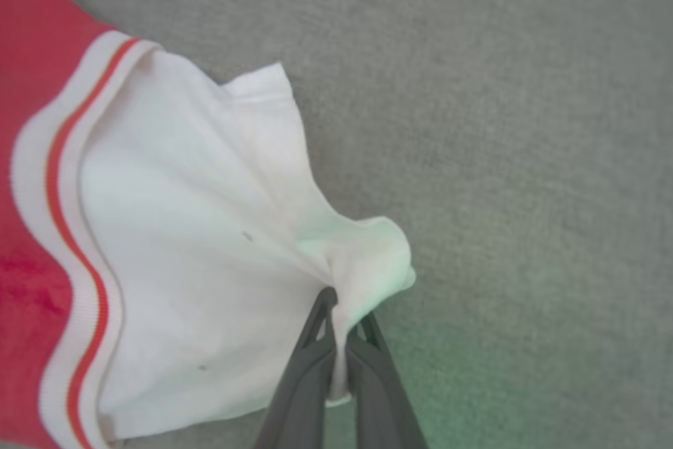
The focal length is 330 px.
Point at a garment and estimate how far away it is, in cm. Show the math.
Position in the image: (133, 241)
Opposite edges: (161, 48), (161, 431)
Size in the image = 431 - 48 = 383 px
Actual size ≈ 12.3 cm
Distance = focal length × actual size / size in the image = 330 × 12.3 / 383 = 10.6 cm
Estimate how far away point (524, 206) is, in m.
0.12
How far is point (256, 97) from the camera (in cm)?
11.2
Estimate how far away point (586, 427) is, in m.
0.10
